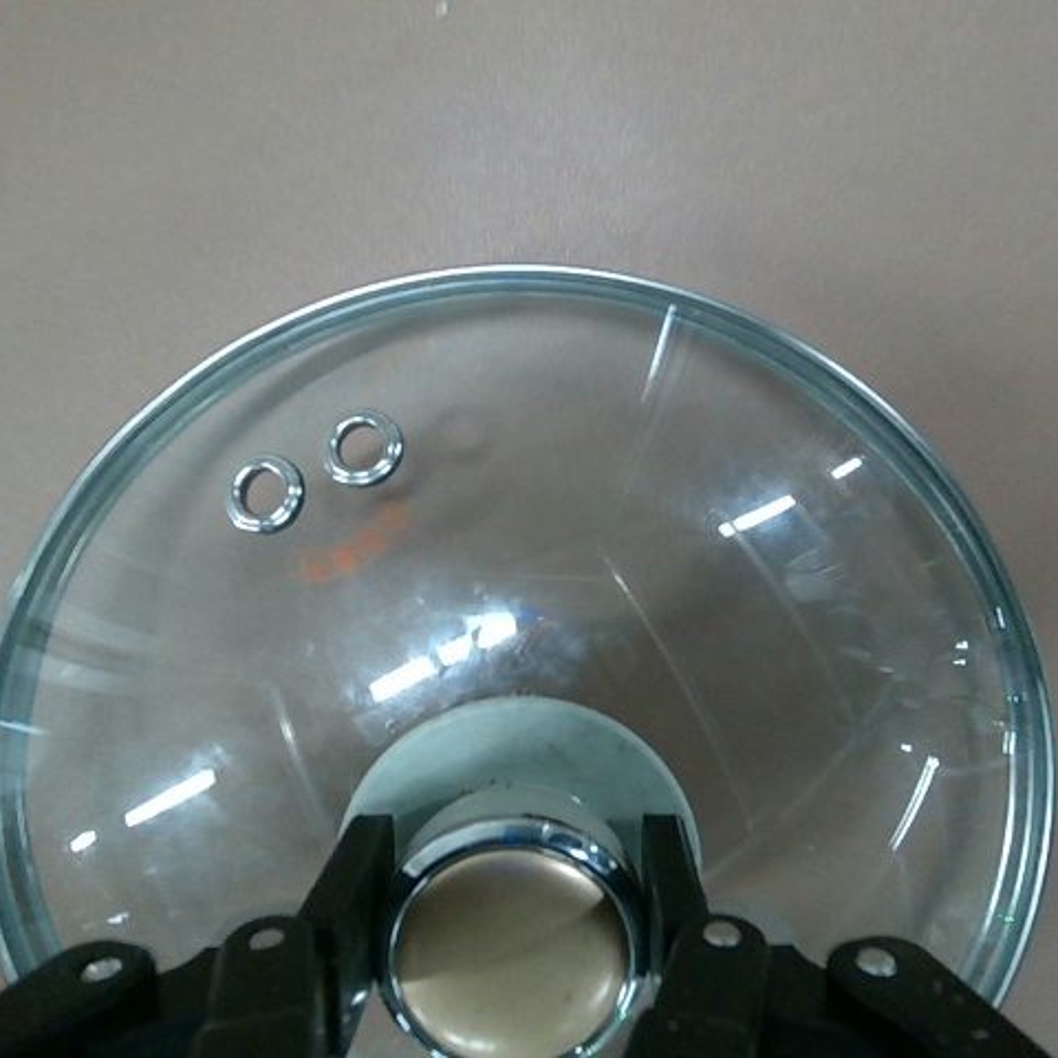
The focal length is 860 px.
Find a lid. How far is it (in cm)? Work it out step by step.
Position in the image: (446, 490)
Endpoints: (9, 613), (1031, 640)
Span in the image = sqrt((1031 - 9)^2 + (640 - 613)^2) = 1022 px
Actual span: about 26.3 cm
Distance from the camera = focal length * actual span / span in the image = 860 * 26.3 / 1022 = 22.1 cm
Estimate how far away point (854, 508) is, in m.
0.222
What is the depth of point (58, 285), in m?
0.204
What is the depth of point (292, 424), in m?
0.217
